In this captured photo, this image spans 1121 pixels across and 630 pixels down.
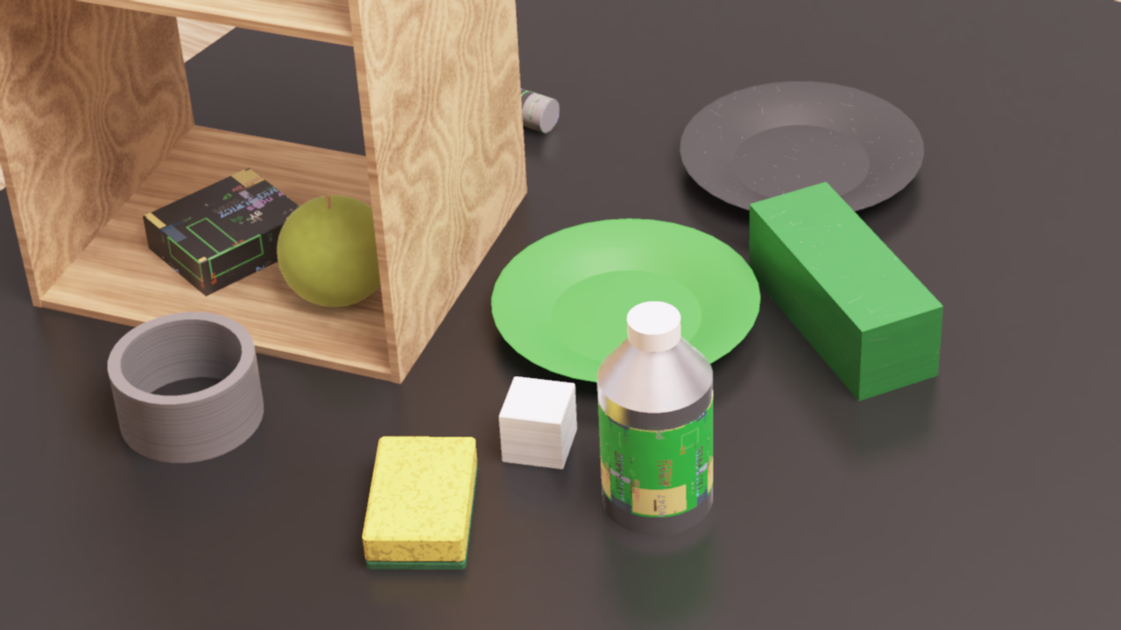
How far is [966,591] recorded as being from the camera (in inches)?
52.03

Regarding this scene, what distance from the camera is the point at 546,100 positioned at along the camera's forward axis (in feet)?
5.577

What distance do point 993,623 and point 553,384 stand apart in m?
0.306

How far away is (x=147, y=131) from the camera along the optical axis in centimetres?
166.4

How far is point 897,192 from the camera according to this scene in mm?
1603

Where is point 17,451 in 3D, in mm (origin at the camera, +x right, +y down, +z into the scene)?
(-342, 86, 1454)

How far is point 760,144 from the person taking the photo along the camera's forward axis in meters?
1.681

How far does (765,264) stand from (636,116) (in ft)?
0.766

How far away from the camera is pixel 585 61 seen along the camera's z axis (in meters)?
1.789

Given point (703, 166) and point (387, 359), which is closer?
point (387, 359)

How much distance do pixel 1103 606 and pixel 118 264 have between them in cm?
70.5

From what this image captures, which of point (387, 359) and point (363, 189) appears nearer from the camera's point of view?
point (387, 359)

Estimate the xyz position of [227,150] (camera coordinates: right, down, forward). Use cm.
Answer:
(-24.5, -12.1, 170.1)

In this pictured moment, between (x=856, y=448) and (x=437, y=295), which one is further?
(x=437, y=295)

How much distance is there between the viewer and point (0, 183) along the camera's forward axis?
9.880ft

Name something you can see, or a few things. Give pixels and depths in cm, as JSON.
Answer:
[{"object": "plate", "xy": [801, 143], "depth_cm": 168.0}]

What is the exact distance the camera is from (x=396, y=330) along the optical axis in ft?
4.807

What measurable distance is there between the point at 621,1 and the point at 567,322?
1.385 ft
